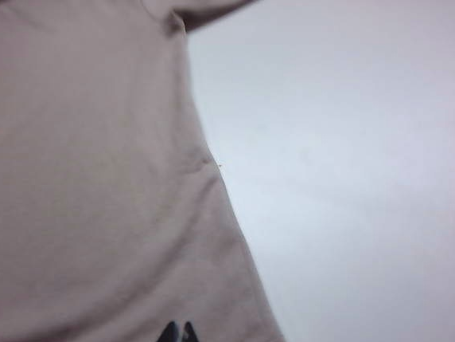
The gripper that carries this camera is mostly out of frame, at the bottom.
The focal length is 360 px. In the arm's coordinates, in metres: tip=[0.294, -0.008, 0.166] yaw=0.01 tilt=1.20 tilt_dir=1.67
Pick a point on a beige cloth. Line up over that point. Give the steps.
Beige cloth: pixel (72, 183)
Where the gripper would land: below the picture
Offset right in the picture: about -0.148 m
Offset up in the picture: about 0.163 m
Picture right, in the arm's axes = (cos(yaw), sin(yaw)) = (cos(0.01), sin(0.01)) = (1.000, 0.010)
Picture up, in the arm's axes = (-sin(yaw), cos(yaw)) = (-0.010, 1.000)
Move = offset right * picture right + offset up * picture up = -0.148 * (1.000, 0.010) + 0.163 * (-0.010, 1.000) = (-0.150, 0.162) m
New position = tip + move = (0.294, -0.008) + (-0.150, 0.162) = (0.144, 0.154) m
Distance to move = sqrt((-0.150)^2 + 0.162^2) = 0.221 m
Already lined up (within 0.02 m)? 0.221 >= 0.02, so no
